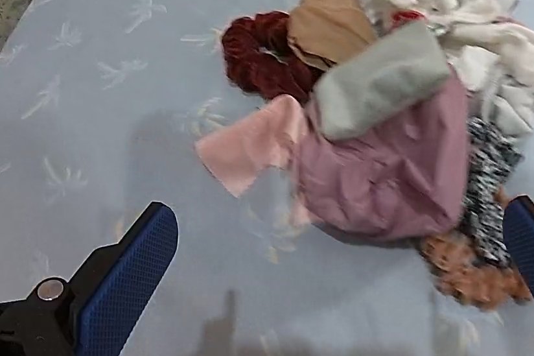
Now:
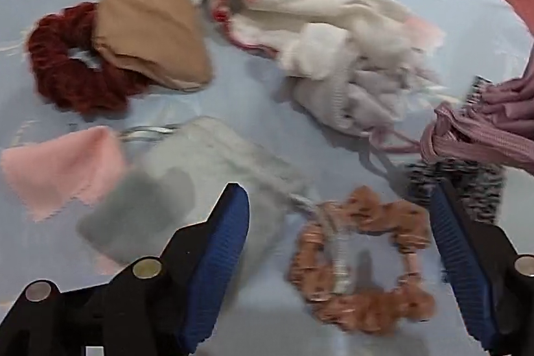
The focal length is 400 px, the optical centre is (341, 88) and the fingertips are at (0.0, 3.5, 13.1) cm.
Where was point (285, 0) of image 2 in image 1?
[448, 27]
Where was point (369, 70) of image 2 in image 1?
[512, 85]
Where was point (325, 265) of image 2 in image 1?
[452, 240]
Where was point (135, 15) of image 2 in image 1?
[324, 25]
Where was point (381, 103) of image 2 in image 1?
[520, 114]
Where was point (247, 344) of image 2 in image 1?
[374, 299]
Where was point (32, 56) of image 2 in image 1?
[226, 47]
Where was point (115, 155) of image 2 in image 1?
[303, 132]
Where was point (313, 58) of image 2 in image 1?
[468, 72]
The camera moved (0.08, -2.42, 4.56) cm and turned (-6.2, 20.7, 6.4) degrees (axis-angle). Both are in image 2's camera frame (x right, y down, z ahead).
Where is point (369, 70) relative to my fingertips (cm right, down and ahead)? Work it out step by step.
In image 1: (512, 85)
Lens distortion: large, but it has little effect on this depth
With the camera's turn undone = (512, 85) rotated by (6.2, -20.7, -6.4) degrees = (355, 33)
Parallax in y = 33 - 70 = -37 px
Pixels from centre = 33 - 88 = -55 px
Depth = (focal length * move down - pixels from centre * move ahead) / parallax = (400 * (-2.42) - (-55) * 4.56) / (-37) = (-968 - (-250.8)) / (-37) = -717.2 / (-37) = 19.4 cm
Right of the camera = (x - centre x) * depth / focal length = (369 - 341) * 19.4 / 400 = 1.4 cm
Down from the camera = (y - centre y) * depth / focal length = (70 - 88) * 19.4 / 400 = -0.9 cm
Offset = (right, down, depth) - fingertips = (1.4, -0.9, 19.4) - (0.0, 3.5, 13.1) = (1.4, -4.4, 6.3) cm
If I closed now, would that point be between the fingertips? no
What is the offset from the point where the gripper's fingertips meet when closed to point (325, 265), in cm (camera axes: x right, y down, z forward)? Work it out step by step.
In image 1: (452, 240)
Lens distortion: large, but it has little effect on this depth
With the camera's turn undone = (452, 240) rotated by (6.2, -20.7, -6.4) degrees = (316, 183)
Parallax in y = 183 - 265 = -82 px
Pixels from centre = 183 - 88 = 95 px
Depth = (focal length * move down - pixels from centre * move ahead) / parallax = (400 * (-2.42) - 95 * 4.56) / (-82) = (-968 - 433.2) / (-82) = -1401.2 / (-82) = 17.1 cm
Right of the camera ≈ -0.7 cm
Down from the camera ≈ 8.1 cm
Offset = (right, down, depth) - fingertips = (-0.7, 8.1, 17.1) - (0.0, 3.5, 13.1) = (-0.7, 4.6, 4.0) cm
If I closed now, would that point be between the fingertips? no
